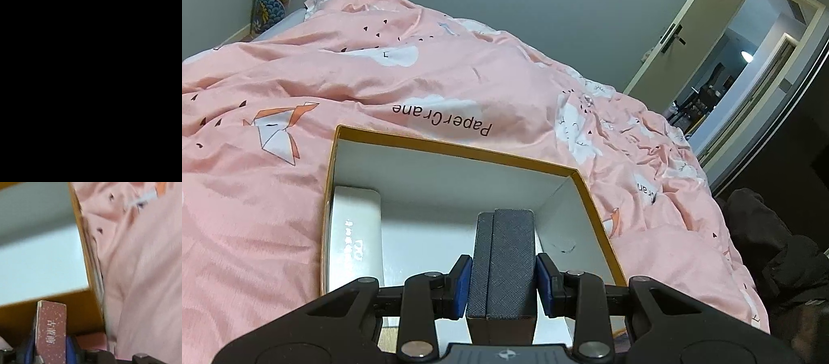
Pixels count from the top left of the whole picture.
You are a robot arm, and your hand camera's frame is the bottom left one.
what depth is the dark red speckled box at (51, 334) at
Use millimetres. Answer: roughly 130 mm
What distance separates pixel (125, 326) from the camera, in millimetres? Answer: roughly 213 mm
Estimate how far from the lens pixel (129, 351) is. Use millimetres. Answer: roughly 194 mm
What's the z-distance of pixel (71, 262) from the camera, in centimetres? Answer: roughly 33.4 cm
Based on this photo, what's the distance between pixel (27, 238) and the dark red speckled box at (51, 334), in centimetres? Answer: roughly 27.8 cm
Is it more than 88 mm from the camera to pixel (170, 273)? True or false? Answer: true
